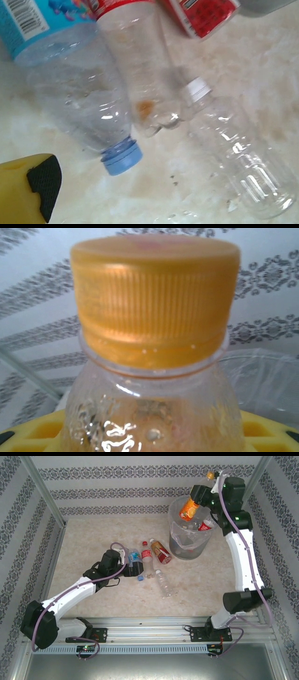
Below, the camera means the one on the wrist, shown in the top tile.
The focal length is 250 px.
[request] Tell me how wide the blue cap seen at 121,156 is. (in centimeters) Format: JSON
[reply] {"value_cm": 2.1}
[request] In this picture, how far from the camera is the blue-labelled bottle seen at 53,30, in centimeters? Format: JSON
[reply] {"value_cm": 17.3}
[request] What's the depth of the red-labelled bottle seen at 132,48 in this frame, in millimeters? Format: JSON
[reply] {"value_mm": 280}
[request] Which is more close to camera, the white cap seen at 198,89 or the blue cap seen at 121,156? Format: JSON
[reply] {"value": "blue cap"}
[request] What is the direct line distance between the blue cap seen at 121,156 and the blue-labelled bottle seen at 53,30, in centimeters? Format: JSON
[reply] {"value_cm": 10.7}
